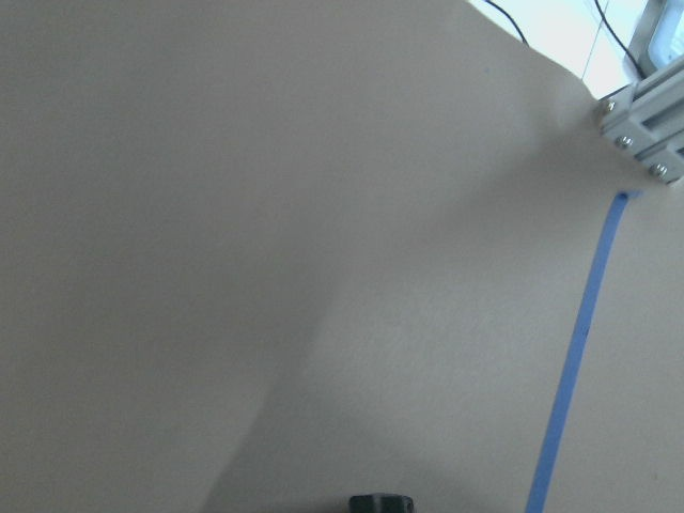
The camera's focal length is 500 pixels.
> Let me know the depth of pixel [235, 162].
24.6 cm.
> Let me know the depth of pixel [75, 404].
19.3 cm.
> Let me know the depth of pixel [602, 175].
33.4 cm.
